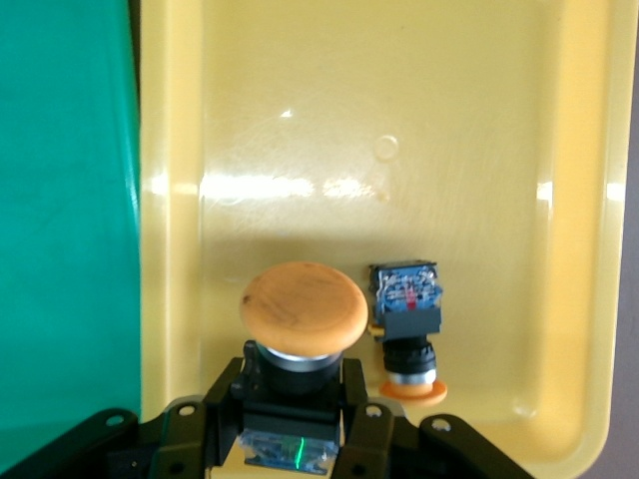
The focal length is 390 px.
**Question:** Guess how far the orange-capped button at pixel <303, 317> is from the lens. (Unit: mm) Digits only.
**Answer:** 117

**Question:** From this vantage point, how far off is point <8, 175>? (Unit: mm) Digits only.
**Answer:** 216

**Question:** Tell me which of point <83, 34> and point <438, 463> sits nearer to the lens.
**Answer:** point <438, 463>

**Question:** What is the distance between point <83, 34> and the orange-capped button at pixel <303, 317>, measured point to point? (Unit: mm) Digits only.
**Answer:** 213

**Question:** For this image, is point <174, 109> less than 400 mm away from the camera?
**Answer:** Yes.

